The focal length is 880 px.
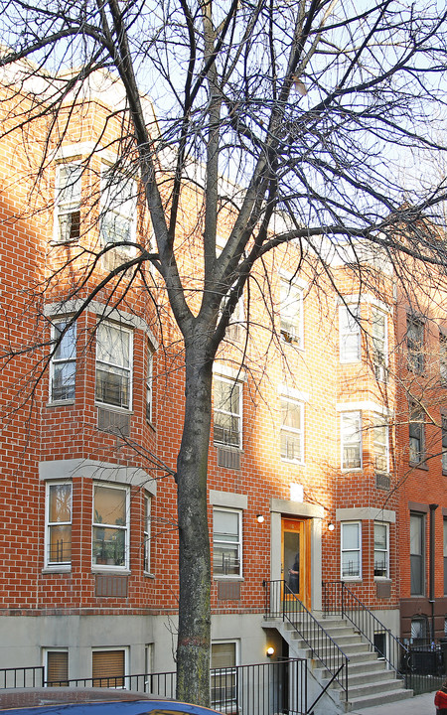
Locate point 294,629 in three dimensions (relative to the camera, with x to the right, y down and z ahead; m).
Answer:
(1.55, 5.91, 19.19)

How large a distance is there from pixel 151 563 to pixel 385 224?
9753mm

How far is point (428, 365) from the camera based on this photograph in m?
21.3

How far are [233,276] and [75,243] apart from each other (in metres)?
5.77

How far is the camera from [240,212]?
10.5 m

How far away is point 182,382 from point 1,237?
16.9 feet

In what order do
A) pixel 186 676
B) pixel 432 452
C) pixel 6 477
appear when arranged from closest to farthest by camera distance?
pixel 186 676 < pixel 6 477 < pixel 432 452

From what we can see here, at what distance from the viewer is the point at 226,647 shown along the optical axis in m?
18.5

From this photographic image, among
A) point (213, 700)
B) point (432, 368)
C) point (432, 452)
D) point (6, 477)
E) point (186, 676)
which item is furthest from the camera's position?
point (432, 452)

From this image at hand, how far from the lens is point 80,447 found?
1459 centimetres

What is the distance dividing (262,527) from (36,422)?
23.9ft

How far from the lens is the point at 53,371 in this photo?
1520 centimetres

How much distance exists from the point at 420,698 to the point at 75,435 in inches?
395

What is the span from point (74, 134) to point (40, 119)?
0.77m

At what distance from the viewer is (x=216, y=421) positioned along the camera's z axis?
1912 centimetres

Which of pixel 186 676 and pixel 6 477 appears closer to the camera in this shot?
pixel 186 676

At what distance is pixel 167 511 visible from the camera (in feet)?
57.2

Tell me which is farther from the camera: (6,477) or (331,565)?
(331,565)

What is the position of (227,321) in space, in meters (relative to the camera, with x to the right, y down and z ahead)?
(0.05, -0.40, 9.84)

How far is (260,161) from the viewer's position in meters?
10.2

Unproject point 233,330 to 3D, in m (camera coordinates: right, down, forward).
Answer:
(0.23, -0.61, 19.58)

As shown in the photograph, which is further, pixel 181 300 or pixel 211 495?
pixel 211 495

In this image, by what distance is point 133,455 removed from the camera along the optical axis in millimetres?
15922
